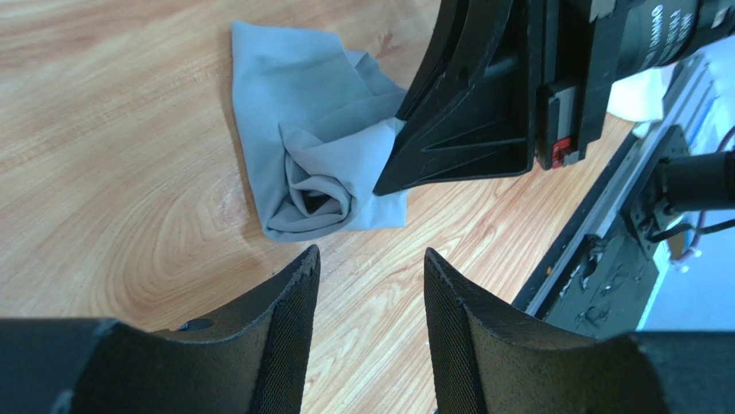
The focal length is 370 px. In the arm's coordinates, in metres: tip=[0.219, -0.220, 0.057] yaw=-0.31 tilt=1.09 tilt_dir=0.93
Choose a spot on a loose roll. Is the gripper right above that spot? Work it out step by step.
Loose roll: pixel (317, 200)
Where the gripper would land: (317, 257)
Gap right in the image ≈ -0.005 m
Gap up in the image ≈ 0.029 m
Image right, in the arm's axes = (cos(yaw), sin(yaw)) = (cos(-0.31), sin(-0.31)) = (0.952, -0.305)
Image up, in the arm's axes = (-sin(yaw), cos(yaw)) = (0.305, 0.952)
Move = gap right · image right + gap up · image up = -0.005 · (0.952, -0.305) + 0.029 · (0.305, 0.952) = (0.004, 0.029) m
New position = tip + move = (0.219, -0.220) + (0.004, 0.029) = (0.223, -0.191) m
Length of the move = √(0.004² + 0.029²) = 0.029 m
Lined up (within 0.02 m)? 0.029 ≥ 0.02, so no
